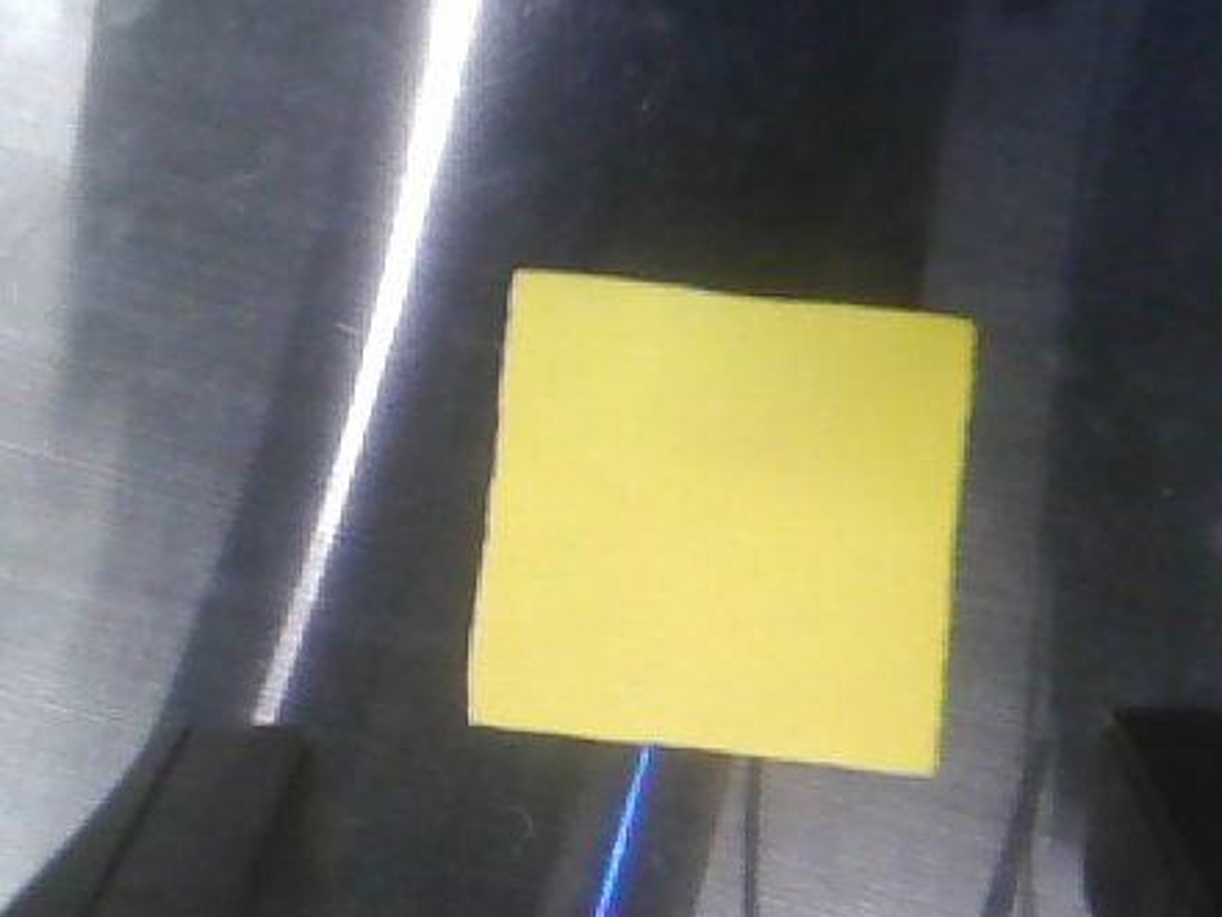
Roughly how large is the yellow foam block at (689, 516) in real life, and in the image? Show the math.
Physical span ≈ 6.0 cm
Edges: (491, 495), (951, 546)
Apparent span = sqrt((951 - 491)^2 + (546 - 495)^2) = 463 px
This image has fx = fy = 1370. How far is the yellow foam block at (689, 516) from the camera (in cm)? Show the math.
Depth = focal length * physical span / apparent span = 1370 * 6.0 / 463 = 17.8 cm
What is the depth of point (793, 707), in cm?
17.7
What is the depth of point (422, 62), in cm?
24.0
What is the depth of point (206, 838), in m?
0.091
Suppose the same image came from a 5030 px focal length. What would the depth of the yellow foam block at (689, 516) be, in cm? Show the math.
Depth = focal length * physical span / apparent span = 5030 * 6.0 / 463 = 65.2 cm
